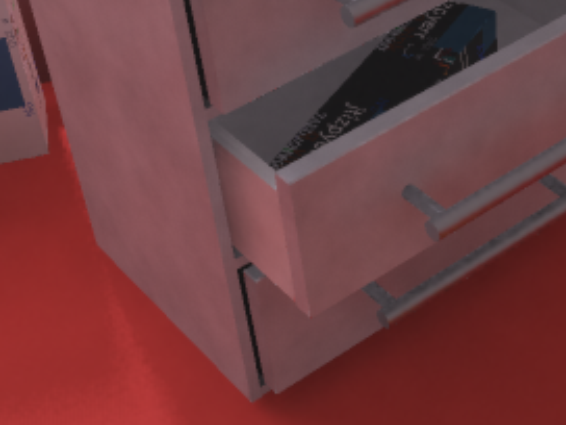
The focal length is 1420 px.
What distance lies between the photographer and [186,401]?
797mm

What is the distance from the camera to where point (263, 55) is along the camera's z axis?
0.65 m

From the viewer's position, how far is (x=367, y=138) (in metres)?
0.65

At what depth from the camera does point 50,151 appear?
0.98m

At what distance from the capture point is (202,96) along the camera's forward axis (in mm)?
672

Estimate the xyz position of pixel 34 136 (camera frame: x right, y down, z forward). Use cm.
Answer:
(-16.6, -5.2, 97.1)

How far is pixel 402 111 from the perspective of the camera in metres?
0.66

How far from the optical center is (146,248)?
0.82 meters

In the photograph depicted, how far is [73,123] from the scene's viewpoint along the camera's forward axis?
32.51 inches

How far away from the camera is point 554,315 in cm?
80.7

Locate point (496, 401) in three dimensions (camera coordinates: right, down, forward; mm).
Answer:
(115, 101, 766)
